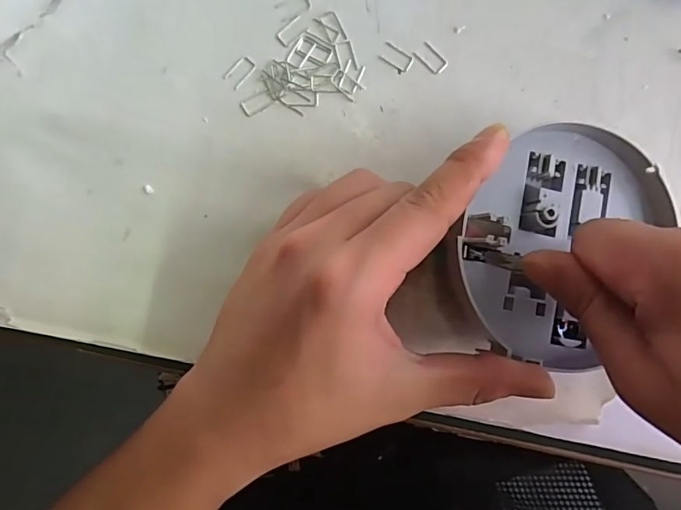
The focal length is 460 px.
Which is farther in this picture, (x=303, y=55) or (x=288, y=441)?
(x=303, y=55)

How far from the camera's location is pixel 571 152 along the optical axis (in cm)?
20.8

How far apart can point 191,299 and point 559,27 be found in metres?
0.226

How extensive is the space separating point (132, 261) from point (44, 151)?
68 millimetres

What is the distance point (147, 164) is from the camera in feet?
0.749

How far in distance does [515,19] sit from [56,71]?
0.227 m

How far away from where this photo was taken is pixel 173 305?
22.4 centimetres

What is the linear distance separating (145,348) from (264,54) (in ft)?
0.504

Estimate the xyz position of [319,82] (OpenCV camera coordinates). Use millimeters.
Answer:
(-11, -85, 228)

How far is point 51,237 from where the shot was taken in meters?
0.224

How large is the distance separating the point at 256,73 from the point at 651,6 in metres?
0.196

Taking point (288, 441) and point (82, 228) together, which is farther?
point (82, 228)

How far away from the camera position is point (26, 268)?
0.224 m

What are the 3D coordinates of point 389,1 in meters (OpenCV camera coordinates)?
(0.024, -0.124, 0.228)

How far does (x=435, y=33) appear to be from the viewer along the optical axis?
0.228 metres

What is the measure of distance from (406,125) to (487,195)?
5.6cm

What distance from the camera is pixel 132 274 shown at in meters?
0.225

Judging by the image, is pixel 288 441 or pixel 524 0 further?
pixel 524 0

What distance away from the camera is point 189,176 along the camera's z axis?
0.230 m

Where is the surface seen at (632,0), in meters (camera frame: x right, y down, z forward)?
(0.144, -0.125, 0.229)

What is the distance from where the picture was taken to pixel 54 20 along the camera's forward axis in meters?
0.228
